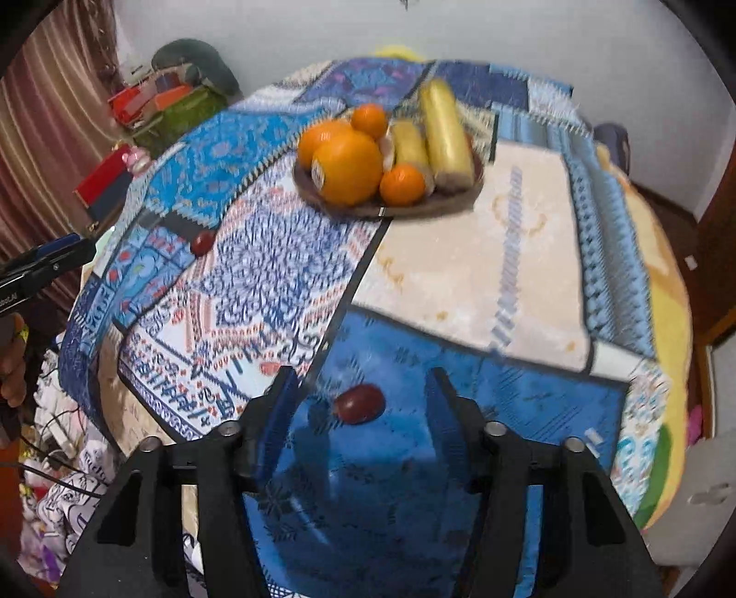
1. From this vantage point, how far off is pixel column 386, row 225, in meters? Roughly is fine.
Roughly 0.22 meters.
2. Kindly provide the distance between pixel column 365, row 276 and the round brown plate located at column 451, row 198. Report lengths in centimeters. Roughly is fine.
Roughly 10 centimeters.
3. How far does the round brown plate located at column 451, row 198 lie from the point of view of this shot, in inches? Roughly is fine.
Roughly 8 inches.
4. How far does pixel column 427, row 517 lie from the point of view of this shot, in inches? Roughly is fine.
Roughly 4 inches.
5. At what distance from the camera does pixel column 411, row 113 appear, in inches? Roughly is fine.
Roughly 14 inches.
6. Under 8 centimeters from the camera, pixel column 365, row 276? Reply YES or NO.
NO.
